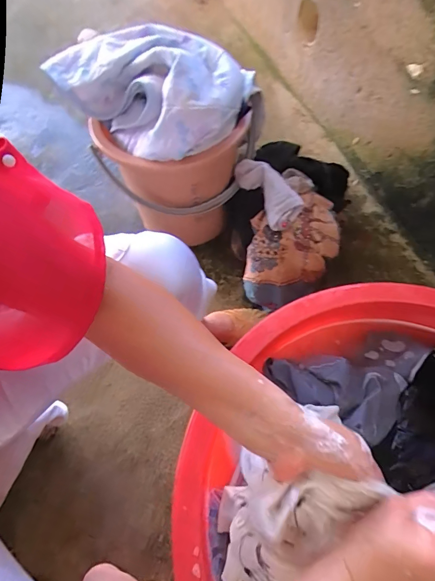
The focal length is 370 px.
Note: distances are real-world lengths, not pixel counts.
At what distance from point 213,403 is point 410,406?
0.45 m

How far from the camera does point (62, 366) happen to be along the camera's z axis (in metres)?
0.42

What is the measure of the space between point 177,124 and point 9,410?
461 mm

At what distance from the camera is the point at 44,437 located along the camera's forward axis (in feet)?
2.23

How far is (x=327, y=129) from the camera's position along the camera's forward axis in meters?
0.97

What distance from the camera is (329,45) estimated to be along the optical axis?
0.84m

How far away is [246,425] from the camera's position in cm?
30.5

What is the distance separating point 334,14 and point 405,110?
0.827ft

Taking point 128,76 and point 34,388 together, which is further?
point 128,76

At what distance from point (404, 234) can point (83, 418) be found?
0.81 metres

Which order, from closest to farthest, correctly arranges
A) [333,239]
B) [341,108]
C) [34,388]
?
[34,388]
[333,239]
[341,108]

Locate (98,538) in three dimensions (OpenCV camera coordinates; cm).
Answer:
(-20.0, 41.6, 62.0)

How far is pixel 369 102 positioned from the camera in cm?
83.0

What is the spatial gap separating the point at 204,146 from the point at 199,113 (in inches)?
2.30

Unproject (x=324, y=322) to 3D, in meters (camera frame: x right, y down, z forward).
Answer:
(0.188, 0.055, 0.650)

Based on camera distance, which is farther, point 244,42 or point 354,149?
point 244,42

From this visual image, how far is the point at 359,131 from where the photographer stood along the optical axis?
893 millimetres

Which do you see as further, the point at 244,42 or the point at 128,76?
the point at 244,42

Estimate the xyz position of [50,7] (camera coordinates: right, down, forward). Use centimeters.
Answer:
(-59.2, -100.4, 131.3)

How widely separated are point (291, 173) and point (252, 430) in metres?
0.58

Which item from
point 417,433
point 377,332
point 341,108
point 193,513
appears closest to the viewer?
point 193,513

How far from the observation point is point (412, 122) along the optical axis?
75.0 centimetres

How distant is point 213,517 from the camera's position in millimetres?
519
